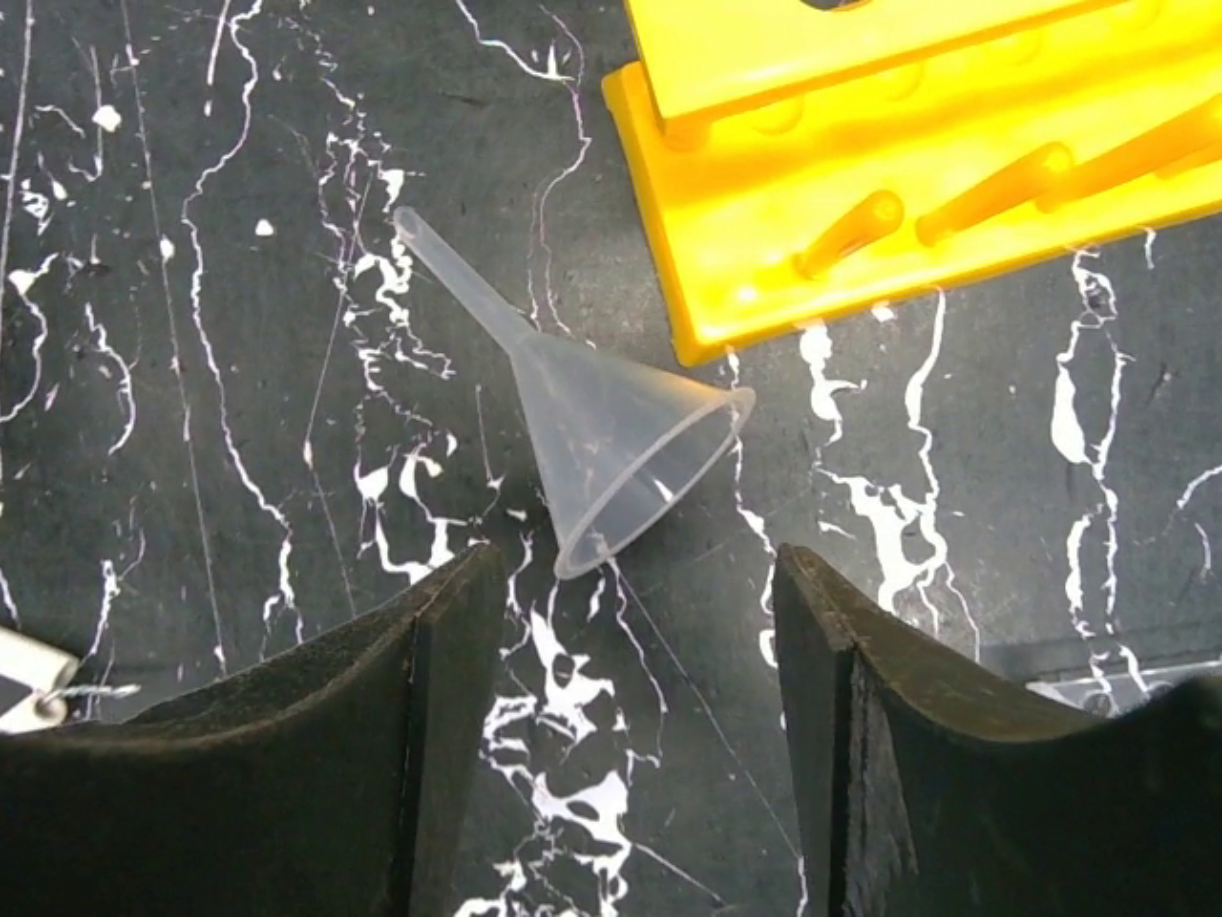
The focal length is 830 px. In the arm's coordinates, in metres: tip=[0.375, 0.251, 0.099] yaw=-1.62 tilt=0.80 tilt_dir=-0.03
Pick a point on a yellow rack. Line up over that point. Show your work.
Yellow rack: pixel (886, 144)
Going straight down, the gripper lands at: (648, 508)
Error right in the image ≈ 0.061 m
Error up in the image ≈ 0.094 m
Image right, in the arm's axes = (cos(yaw), sin(yaw)) = (cos(-1.62), sin(-1.62)) = (-0.049, -0.999)
Image up, in the arm's axes = (-sin(yaw), cos(yaw)) = (0.999, -0.049)
Move = error right × image right + error up × image up = 0.061 × (-0.049, -0.999) + 0.094 × (0.999, -0.049) = (0.091, -0.066) m
New position = tip + move = (0.375, 0.251) + (0.091, -0.066) = (0.466, 0.185) m
Length of the move = √(0.091² + (-0.066)²) = 0.112 m
Lined up before moving (within 0.02 m)? 0.112 ≥ 0.02, so no
